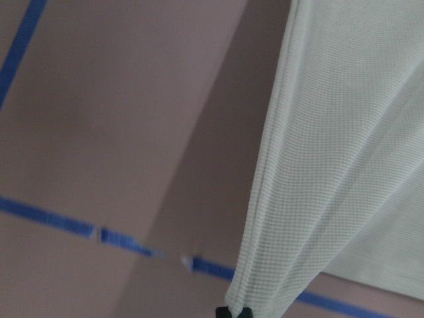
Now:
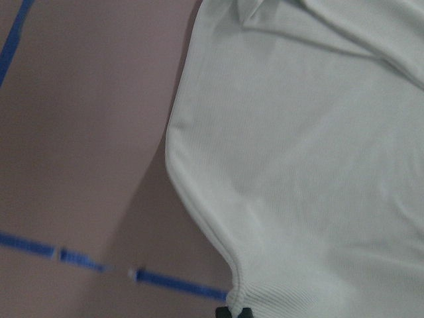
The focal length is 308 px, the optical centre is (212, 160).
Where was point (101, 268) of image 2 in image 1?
[149, 253]
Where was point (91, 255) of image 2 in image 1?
[137, 237]
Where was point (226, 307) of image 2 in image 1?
on the gripper
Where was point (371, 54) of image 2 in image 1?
out of view
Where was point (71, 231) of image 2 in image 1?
[114, 207]
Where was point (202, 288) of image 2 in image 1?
hidden
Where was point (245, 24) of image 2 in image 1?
out of view
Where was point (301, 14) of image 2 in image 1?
out of view
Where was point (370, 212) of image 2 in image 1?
out of view
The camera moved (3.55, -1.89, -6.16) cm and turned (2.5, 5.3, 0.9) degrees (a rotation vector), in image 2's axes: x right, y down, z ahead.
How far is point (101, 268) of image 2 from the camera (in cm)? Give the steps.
Same point in image 1: (149, 253)
Lens distortion: small
Without the rotation = (149, 253) rotated by (-2.5, -5.3, -0.9) degrees = (119, 272)
Parallax in x = 119 - 101 = 18 px
Pixels from centre = 119 - 212 = -93 px
Depth = (focal length * move right - pixels from centre * move ahead) / parallax = (308 * 3.55 - (-93) * (-6.16)) / 18 = (1093.4 - 572.88) / 18 = 520.52 / 18 = 28.9 cm
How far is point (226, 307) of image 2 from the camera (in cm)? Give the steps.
Same point in image 1: it moves with the camera, so can't triangulate
Depth ~ 18.5 cm
